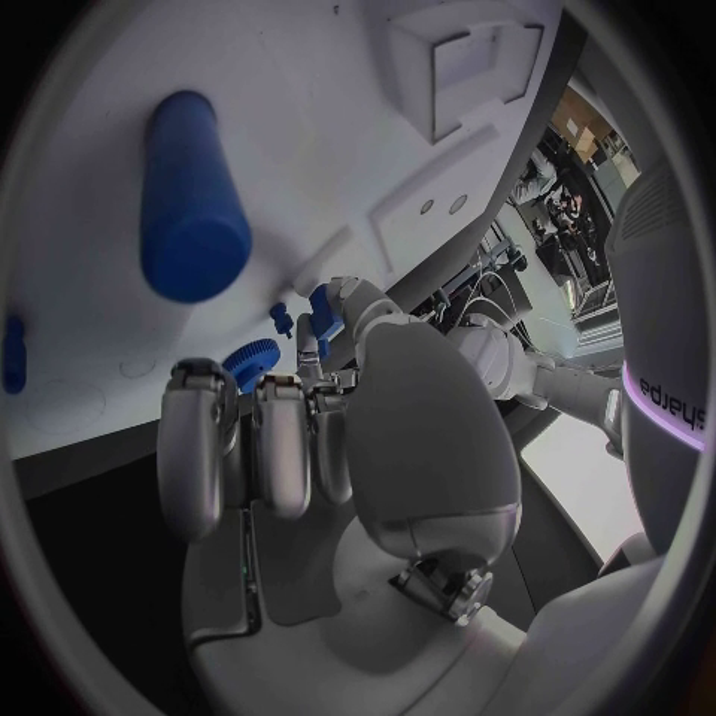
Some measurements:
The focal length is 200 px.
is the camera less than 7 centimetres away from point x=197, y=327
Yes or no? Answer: No.
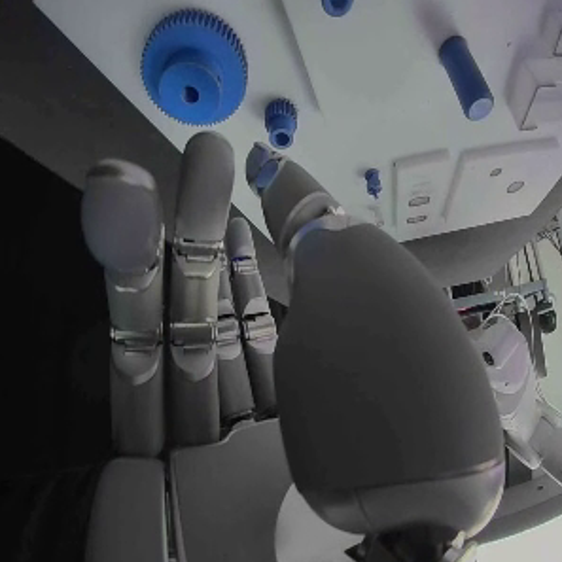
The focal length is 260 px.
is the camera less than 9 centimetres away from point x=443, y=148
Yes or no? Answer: No.
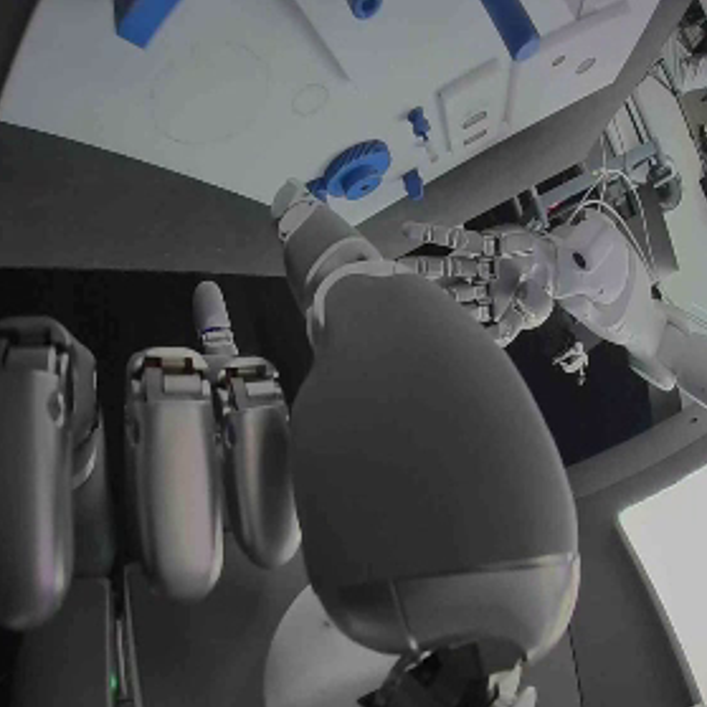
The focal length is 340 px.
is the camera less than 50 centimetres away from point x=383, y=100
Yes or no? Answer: Yes.
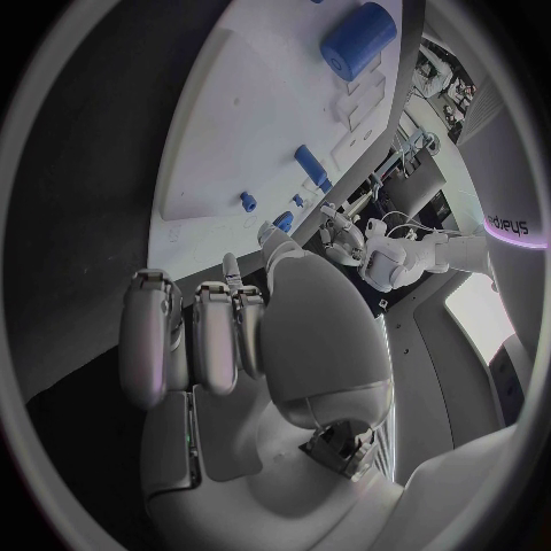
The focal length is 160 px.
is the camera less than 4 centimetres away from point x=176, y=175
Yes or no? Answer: No.
